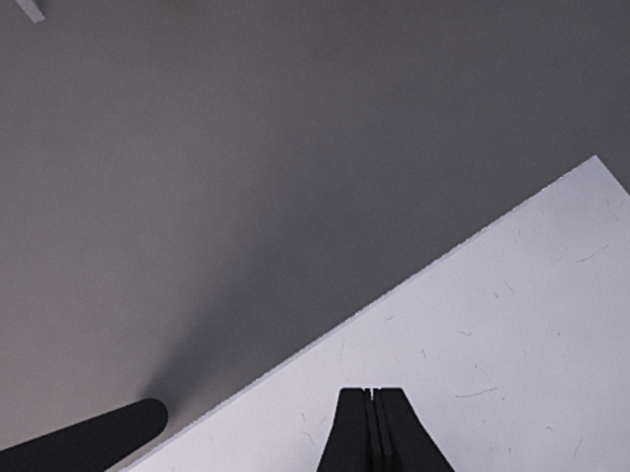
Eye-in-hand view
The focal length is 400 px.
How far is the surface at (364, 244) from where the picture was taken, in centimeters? 106.1
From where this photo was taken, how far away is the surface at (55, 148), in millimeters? 1094
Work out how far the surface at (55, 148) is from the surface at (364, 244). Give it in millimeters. 859
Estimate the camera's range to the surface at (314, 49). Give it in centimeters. 121.8
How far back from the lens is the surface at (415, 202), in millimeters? 1099
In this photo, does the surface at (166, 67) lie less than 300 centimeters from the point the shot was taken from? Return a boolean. True
